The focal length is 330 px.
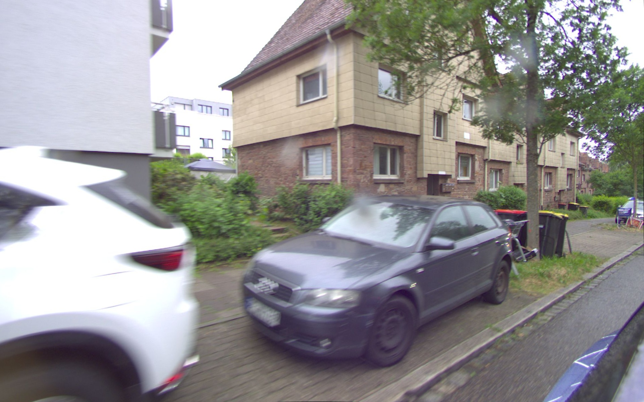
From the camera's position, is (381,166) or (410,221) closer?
(410,221)

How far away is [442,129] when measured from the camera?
46.9 ft

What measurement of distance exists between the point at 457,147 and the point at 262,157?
8.73 m

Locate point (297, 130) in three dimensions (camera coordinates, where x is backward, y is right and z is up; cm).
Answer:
(-1254, -79, 241)

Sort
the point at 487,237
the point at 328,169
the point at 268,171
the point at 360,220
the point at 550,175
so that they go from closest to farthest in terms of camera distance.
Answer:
the point at 487,237
the point at 360,220
the point at 328,169
the point at 268,171
the point at 550,175

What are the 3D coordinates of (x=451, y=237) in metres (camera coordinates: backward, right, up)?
(-4.10, 1.66, -0.48)

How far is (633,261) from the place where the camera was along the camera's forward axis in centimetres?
794

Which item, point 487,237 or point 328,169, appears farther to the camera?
point 328,169

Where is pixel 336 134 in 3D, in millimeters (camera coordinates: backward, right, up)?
(-11191, 635, 2040)

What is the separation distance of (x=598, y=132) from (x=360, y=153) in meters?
14.2

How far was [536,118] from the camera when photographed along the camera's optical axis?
7057 millimetres

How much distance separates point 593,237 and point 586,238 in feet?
2.05

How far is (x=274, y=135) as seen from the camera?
13.7 m

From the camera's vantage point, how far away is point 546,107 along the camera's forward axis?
21.7 feet

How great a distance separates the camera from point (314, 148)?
12.5m

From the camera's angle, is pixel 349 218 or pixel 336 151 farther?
pixel 336 151

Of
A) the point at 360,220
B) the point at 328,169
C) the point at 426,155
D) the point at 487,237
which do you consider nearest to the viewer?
the point at 487,237

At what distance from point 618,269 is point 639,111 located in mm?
14243

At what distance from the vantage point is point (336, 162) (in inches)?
444

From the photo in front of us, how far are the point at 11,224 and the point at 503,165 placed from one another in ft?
68.0

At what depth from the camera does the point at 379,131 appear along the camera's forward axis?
1143 centimetres

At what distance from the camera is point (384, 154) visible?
14328 mm

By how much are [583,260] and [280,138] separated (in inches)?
410
